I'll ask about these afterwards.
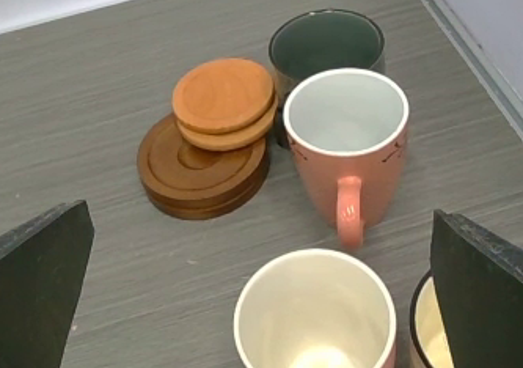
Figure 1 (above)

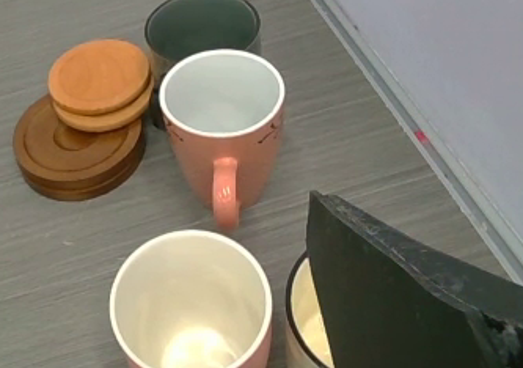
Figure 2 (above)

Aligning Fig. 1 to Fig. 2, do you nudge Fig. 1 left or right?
left

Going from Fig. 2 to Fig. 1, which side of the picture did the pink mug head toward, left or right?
right

